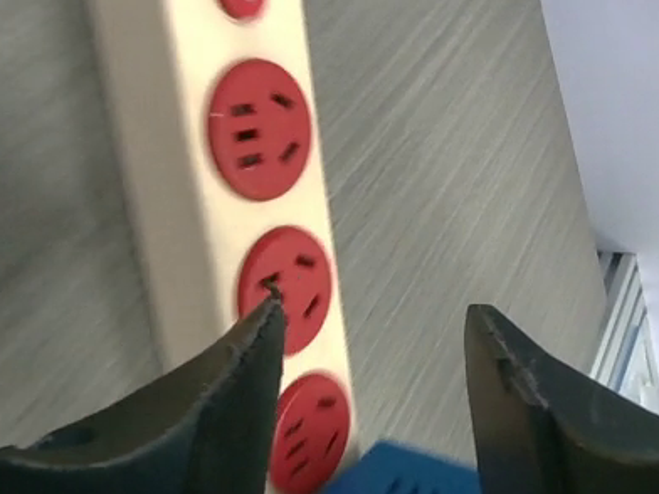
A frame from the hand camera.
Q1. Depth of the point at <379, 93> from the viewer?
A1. 257 millimetres.

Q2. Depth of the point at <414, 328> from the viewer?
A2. 292 millimetres.

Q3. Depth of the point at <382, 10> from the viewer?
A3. 254 millimetres.

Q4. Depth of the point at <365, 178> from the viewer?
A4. 255 millimetres.

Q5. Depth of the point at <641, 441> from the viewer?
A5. 67 millimetres.

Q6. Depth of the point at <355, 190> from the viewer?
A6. 251 millimetres.

